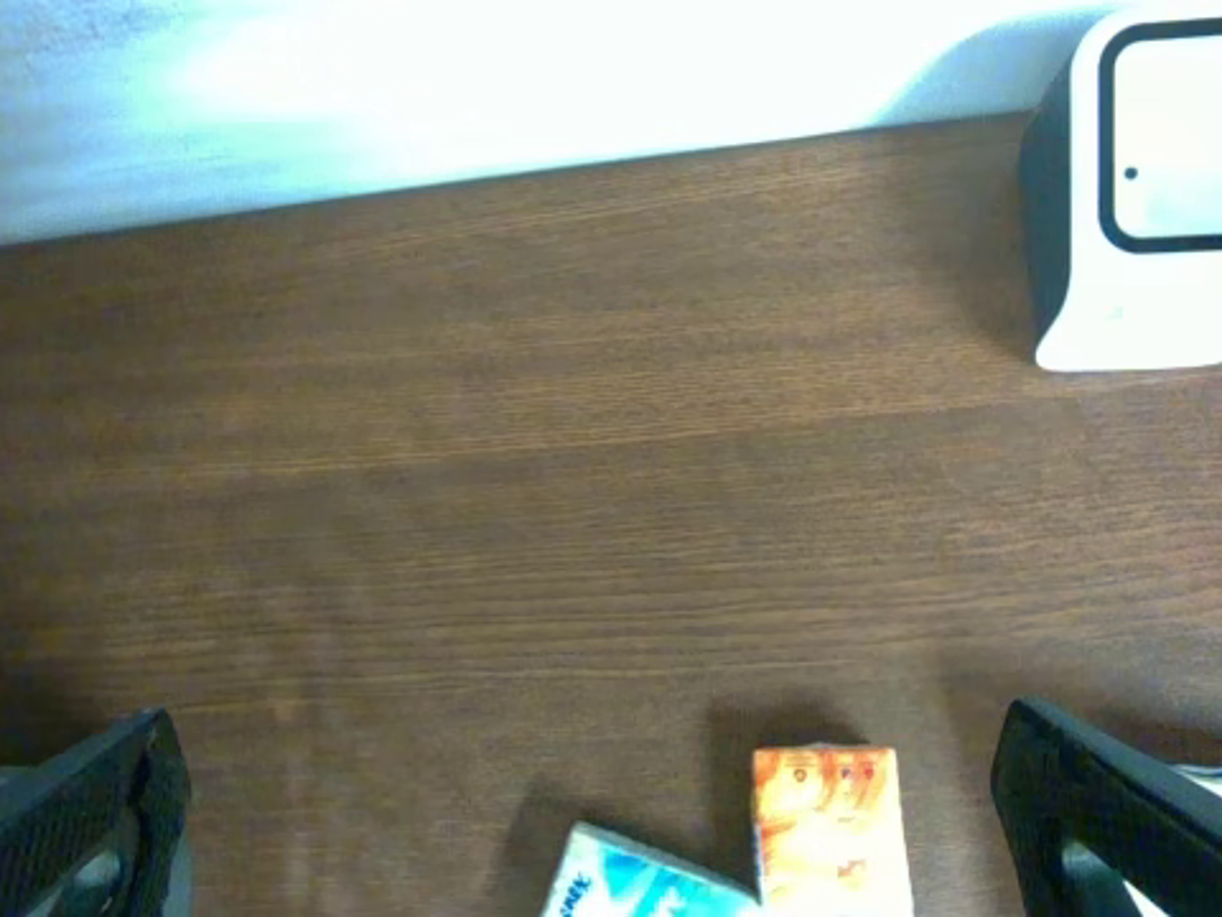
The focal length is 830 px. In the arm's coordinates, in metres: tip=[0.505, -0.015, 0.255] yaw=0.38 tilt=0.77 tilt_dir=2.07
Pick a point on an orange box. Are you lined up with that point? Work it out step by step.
Orange box: pixel (833, 864)
Going straight down, the gripper lands at: (664, 733)
Offset right in the image ~ 0.062 m
Offset up in the image ~ -0.044 m
Image right, in the arm's axes = (cos(yaw), sin(yaw)) = (cos(0.38), sin(0.38)) = (0.929, 0.371)
Image up, in the arm's axes = (-sin(yaw), cos(yaw)) = (-0.371, 0.929)
Move = offset right * image right + offset up * image up = 0.062 * (0.929, 0.371) + (-0.044) * (-0.371, 0.929) = (0.074, -0.018) m
Goal = tip + move = (0.505, -0.015) + (0.074, -0.018) = (0.579, -0.033) m
Length of the move = sqrt(0.074**2 + (-0.018)**2) = 0.076 m
Lined up (within 0.02 m)? 0.076 >= 0.02, so no
